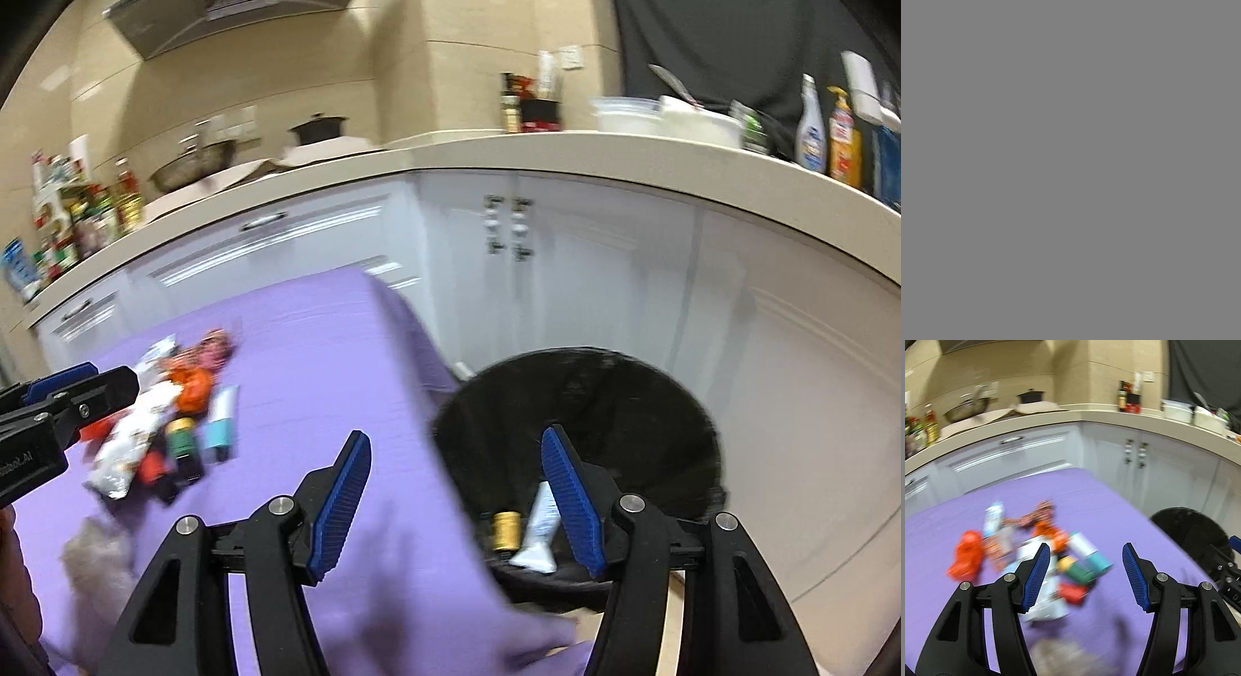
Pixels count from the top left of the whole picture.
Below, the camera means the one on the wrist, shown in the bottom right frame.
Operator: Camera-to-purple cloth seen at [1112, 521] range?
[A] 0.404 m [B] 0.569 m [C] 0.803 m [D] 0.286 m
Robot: [D] 0.286 m
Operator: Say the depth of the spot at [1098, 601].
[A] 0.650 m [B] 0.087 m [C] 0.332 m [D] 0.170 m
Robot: [D] 0.170 m
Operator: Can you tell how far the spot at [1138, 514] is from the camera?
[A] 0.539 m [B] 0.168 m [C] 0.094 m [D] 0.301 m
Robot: [D] 0.301 m
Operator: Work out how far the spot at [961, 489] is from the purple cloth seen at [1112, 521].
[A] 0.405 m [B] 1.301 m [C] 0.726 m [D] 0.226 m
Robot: [C] 0.726 m
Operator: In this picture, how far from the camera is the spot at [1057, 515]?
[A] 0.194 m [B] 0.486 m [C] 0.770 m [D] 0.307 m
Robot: [D] 0.307 m
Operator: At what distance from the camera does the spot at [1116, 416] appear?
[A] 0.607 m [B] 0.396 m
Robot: [A] 0.607 m
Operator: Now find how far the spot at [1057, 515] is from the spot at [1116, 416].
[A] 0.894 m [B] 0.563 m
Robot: [B] 0.563 m
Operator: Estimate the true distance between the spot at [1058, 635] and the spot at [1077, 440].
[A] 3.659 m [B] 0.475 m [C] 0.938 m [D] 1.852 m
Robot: [C] 0.938 m
